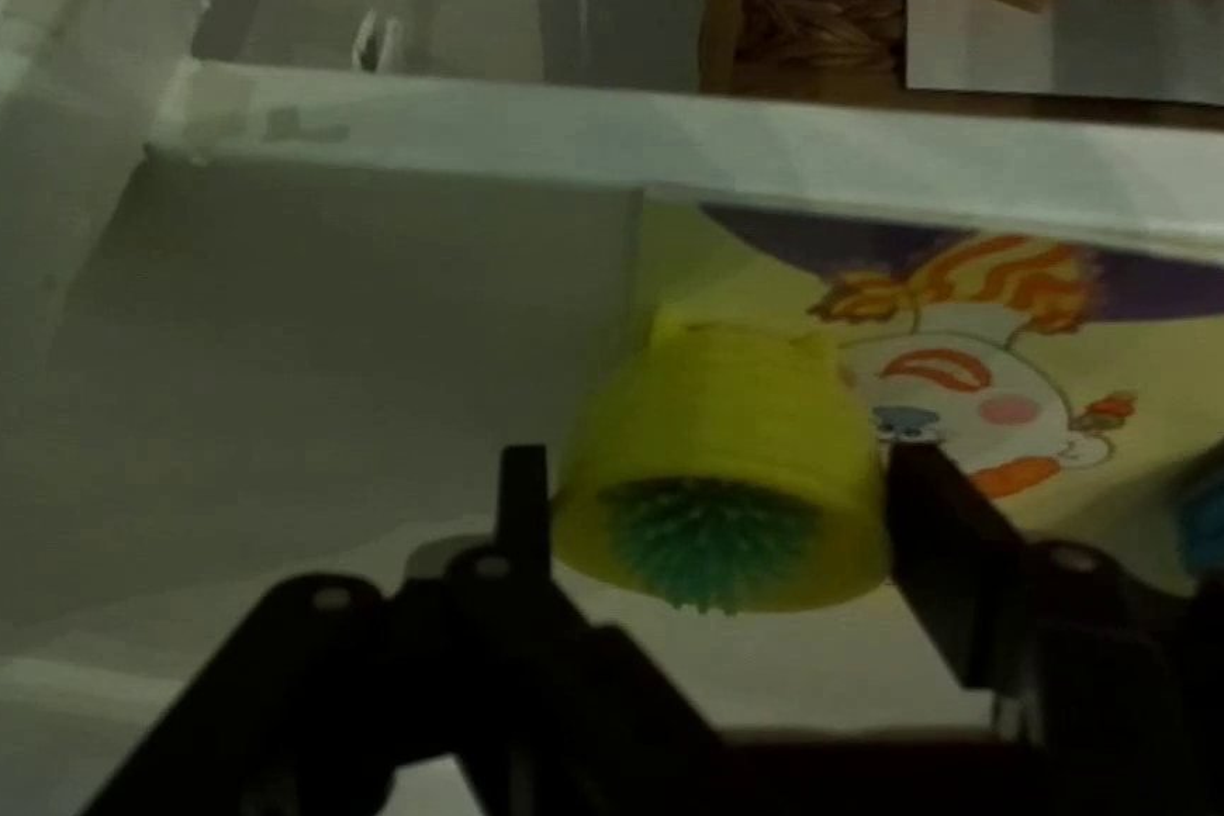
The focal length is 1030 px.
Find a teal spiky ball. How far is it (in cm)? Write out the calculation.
Pixel: (708, 533)
Edges: (611, 540), (807, 550)
Size in the image = sqrt((807 - 611)^2 + (550 - 540)^2) = 196 px
Actual size ≈ 3.1 cm
Distance = focal length * actual size / size in the image = 1030 * 3.1 / 196 = 16.3 cm
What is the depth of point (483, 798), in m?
0.118
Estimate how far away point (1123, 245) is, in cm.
14.0
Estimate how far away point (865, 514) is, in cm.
15.2
